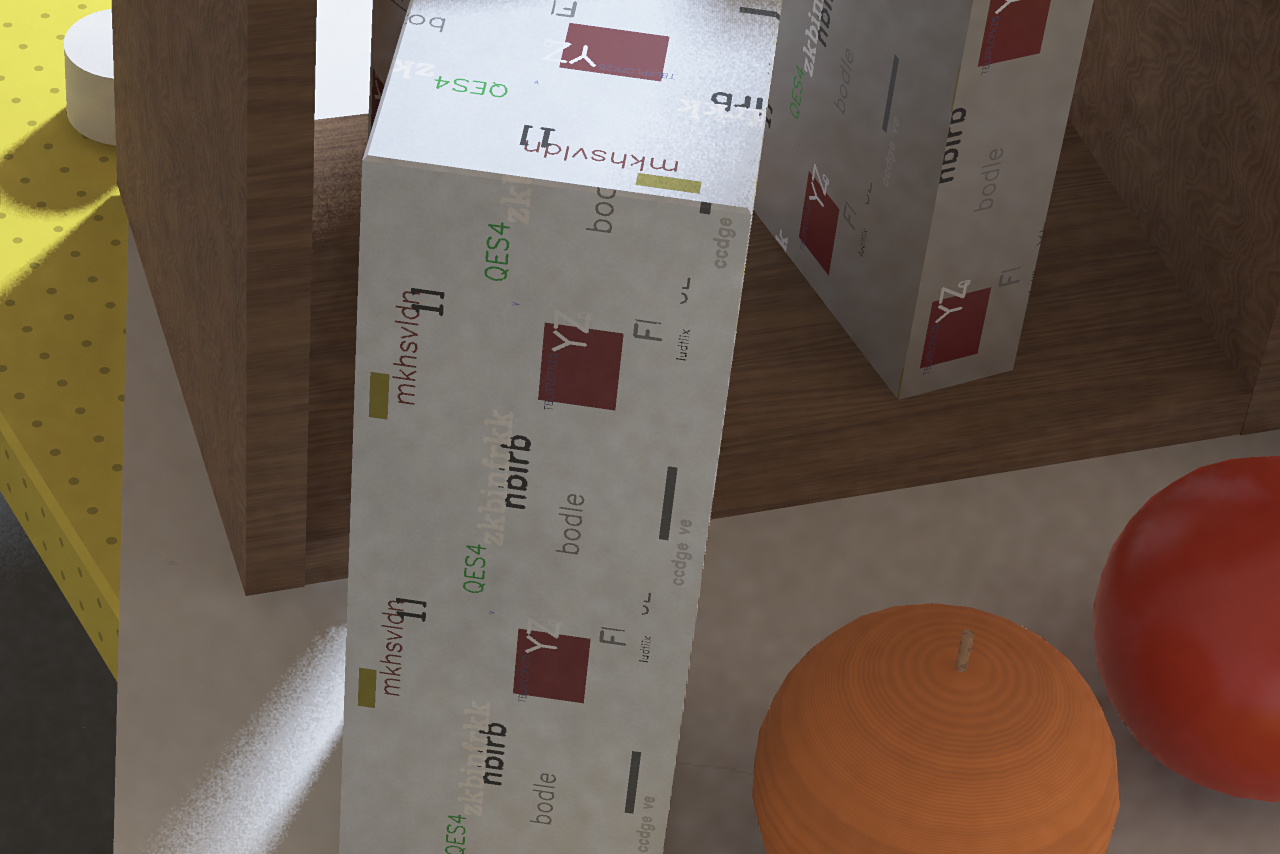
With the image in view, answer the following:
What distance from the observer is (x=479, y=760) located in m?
0.669

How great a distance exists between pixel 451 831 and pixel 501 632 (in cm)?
6.4

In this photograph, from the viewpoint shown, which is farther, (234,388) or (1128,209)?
(1128,209)

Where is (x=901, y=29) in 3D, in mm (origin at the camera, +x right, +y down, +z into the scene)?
(63, -95, 763)

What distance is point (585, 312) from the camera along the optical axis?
58.4 cm

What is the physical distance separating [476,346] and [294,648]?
17.8cm

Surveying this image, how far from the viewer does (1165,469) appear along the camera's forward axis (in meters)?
0.822

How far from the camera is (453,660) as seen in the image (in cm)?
65.0

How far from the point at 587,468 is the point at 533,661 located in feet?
0.183

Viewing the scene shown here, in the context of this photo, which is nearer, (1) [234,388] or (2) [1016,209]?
(1) [234,388]

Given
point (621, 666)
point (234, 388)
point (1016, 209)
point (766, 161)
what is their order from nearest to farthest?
point (621, 666) → point (234, 388) → point (1016, 209) → point (766, 161)

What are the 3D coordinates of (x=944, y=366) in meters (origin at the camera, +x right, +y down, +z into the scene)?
(0.078, -0.015, 0.810)

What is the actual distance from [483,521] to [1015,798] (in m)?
0.125

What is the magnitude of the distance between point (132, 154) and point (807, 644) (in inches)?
8.85

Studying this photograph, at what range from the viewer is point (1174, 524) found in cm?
71.1

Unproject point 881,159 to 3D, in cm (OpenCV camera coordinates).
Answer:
(6.0, -6.6, 78.8)

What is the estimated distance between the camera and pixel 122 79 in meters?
0.833

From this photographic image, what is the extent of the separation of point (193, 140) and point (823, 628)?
0.190 metres

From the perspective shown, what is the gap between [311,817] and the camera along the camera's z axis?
71.2 cm

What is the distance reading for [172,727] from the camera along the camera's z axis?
0.728 meters

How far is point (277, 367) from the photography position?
715 mm

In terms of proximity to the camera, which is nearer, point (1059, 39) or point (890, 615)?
point (890, 615)

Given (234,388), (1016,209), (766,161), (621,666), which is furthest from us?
(766,161)
